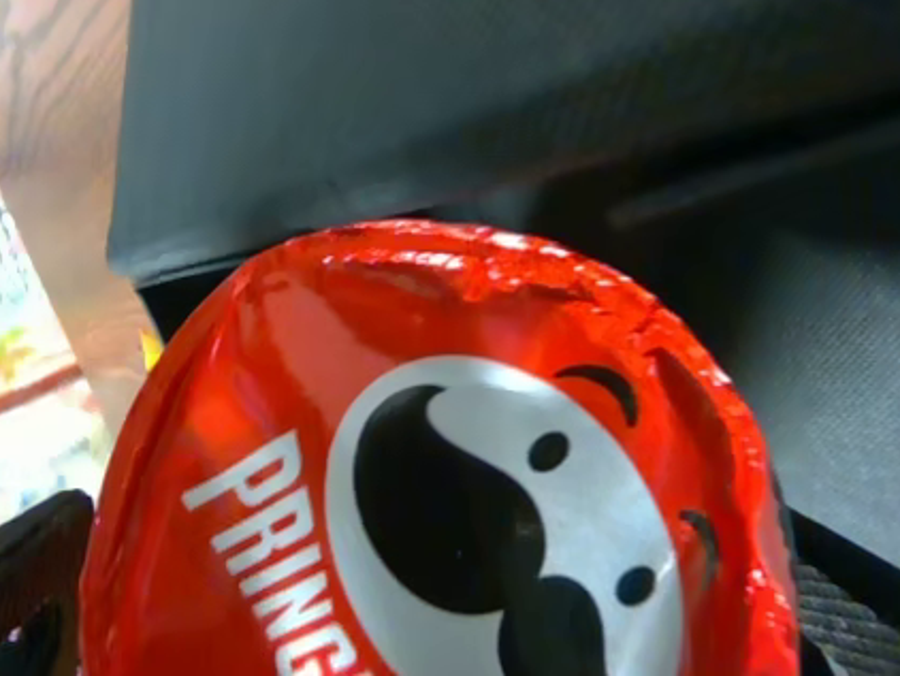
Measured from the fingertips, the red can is 0.02 metres away.
